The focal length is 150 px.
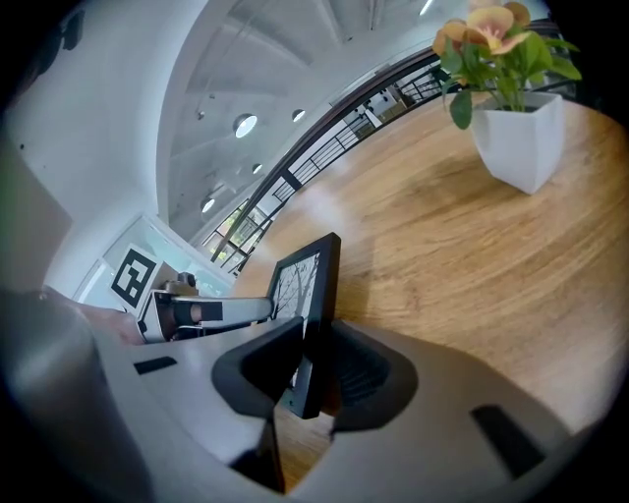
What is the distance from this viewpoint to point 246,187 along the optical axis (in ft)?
16.774

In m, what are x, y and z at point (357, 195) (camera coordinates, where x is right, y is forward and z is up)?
(0.076, 0.257, 0.093)

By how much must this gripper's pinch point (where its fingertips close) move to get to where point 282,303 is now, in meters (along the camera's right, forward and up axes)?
(-0.027, 0.038, -0.004)

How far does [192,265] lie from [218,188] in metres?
3.149

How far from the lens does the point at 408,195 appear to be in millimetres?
161

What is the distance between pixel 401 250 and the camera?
0.404ft

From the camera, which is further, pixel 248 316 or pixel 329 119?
pixel 329 119

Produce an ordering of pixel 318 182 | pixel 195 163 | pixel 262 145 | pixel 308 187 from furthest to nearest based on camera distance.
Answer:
pixel 262 145 → pixel 195 163 → pixel 308 187 → pixel 318 182

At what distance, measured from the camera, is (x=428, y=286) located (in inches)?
3.45

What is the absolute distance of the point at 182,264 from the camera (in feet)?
6.976

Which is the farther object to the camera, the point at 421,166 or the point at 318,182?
the point at 318,182

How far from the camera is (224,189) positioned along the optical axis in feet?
13.966

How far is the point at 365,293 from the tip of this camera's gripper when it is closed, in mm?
54

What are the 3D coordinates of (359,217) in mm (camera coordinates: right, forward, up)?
(63, 207, 42)

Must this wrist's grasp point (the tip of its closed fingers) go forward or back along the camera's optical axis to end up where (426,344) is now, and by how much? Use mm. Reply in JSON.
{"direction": "back", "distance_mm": 46}

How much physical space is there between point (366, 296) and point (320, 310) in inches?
1.62

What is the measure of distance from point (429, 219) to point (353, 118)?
6.262 metres

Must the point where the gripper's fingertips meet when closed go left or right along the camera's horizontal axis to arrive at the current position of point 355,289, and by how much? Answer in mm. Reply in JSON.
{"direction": "right", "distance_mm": 44}

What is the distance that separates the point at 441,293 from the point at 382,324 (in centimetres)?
4.6

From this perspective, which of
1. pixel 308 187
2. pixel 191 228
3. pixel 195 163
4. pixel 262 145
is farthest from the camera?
pixel 262 145

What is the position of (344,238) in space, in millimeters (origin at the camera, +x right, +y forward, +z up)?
(39, 200, 12)

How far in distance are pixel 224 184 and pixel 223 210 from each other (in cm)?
89.9

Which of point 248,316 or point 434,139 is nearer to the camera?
point 248,316

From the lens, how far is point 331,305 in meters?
0.113

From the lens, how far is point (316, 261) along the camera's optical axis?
0.444ft

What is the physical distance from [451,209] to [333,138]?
6.105 meters

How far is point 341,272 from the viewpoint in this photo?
160 millimetres
